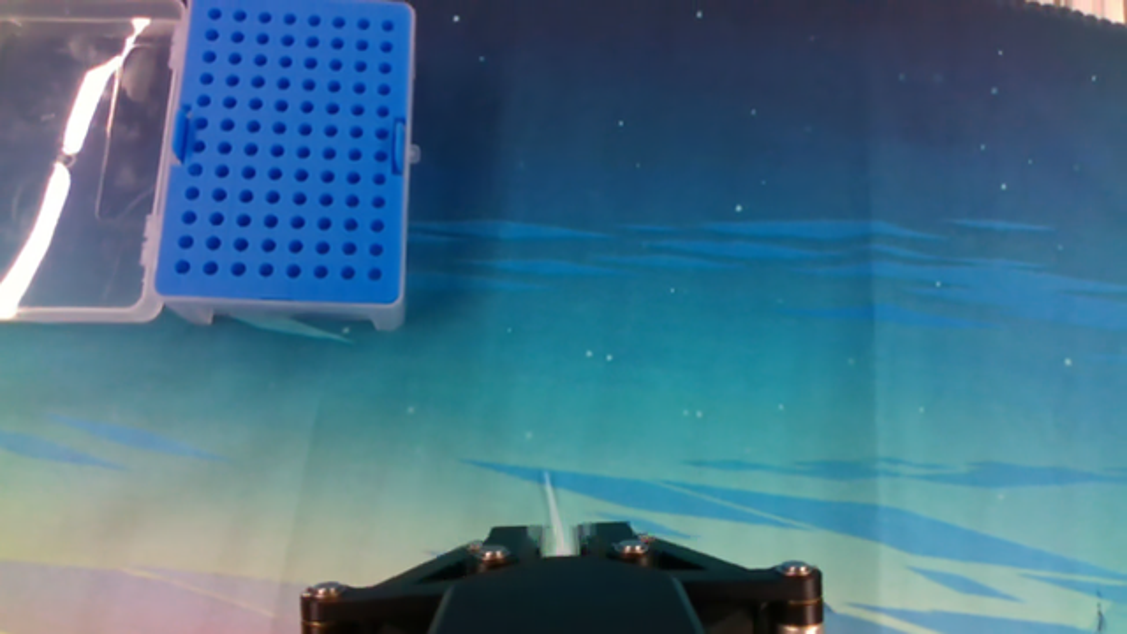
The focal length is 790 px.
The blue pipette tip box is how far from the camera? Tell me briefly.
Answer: From the lens, the blue pipette tip box is about 28.7 centimetres away.
